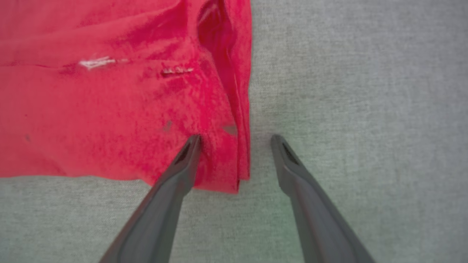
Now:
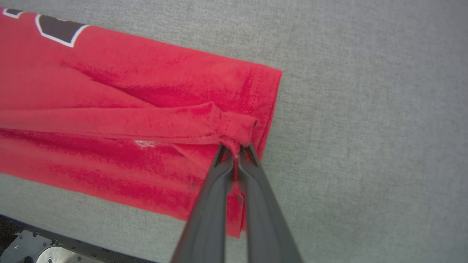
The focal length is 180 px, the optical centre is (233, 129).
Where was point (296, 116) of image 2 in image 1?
[322, 148]
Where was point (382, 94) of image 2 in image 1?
[423, 88]
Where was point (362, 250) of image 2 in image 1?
out of view
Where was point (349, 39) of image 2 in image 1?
[365, 26]
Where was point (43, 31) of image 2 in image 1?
out of view
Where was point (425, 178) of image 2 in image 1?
out of view
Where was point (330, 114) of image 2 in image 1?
[365, 133]
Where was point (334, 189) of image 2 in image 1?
[388, 223]
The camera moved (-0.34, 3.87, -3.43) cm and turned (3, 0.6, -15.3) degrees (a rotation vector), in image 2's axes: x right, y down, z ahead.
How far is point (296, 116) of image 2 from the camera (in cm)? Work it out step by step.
In image 1: (322, 148)
Lens distortion: small
Without the rotation = (322, 148) rotated by (-3, -0.6, 15.3) degrees = (311, 180)
Disparity in y = 180 − 116 = 64 px
Pixels from centre = 180 − 129 = 51 px
Depth = (focal length × move down − pixels from centre × move ahead) ÷ disparity = (180 × 3.87 − 51 × (-3.43)) ÷ 64 = (696.6 − (-174.93)) ÷ 64 = 871.53 ÷ 64 = 13.6 cm
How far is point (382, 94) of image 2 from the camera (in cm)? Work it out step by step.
In image 1: (423, 88)
Lens distortion: too large to triangulate
Depth ≈ 13.8 cm
